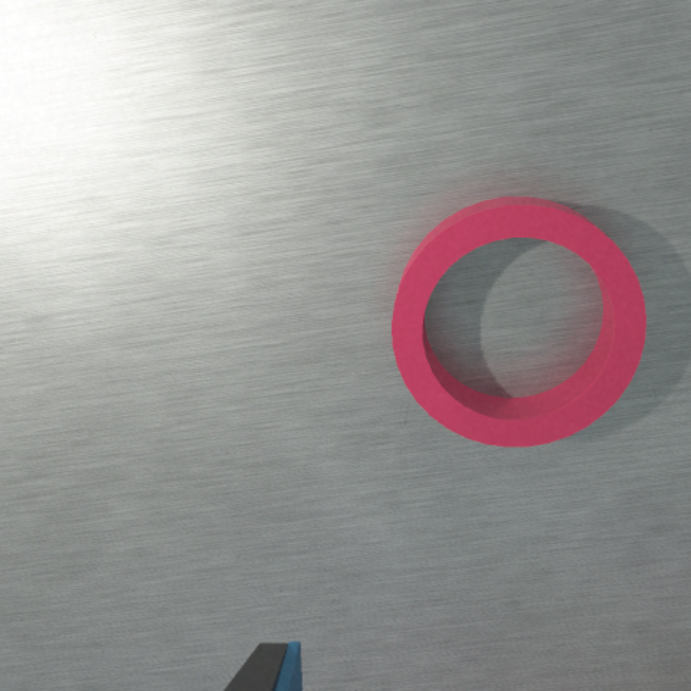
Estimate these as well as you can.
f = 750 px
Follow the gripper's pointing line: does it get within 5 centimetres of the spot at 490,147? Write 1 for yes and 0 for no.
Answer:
0
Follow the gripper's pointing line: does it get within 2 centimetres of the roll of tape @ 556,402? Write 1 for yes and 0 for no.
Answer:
0
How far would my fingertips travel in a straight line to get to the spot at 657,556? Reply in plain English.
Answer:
The spot at 657,556 is 22 centimetres away.
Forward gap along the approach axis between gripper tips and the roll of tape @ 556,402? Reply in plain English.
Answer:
17 centimetres from the fingertips.
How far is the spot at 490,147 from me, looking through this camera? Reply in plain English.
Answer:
Roughly 30 centimetres.
